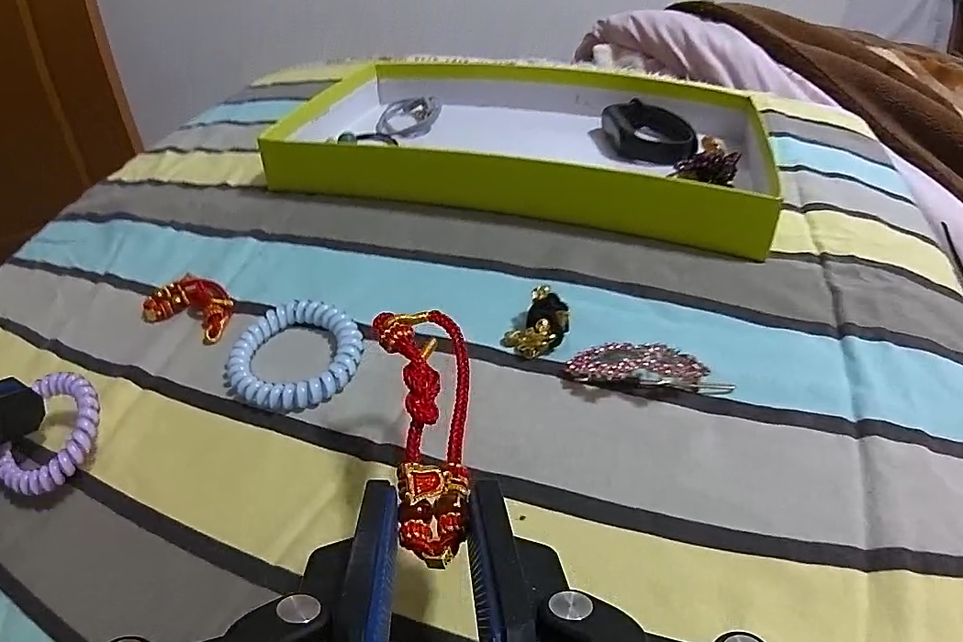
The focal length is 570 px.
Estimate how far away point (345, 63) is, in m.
0.515
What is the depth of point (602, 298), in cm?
22.1
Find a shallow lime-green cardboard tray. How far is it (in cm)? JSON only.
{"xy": [698, 214], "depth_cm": 22.7}
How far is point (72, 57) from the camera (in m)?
0.807
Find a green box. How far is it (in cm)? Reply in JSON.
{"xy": [474, 161], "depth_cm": 25.6}
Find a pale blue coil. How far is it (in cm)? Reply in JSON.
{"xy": [274, 397], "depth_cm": 19.7}
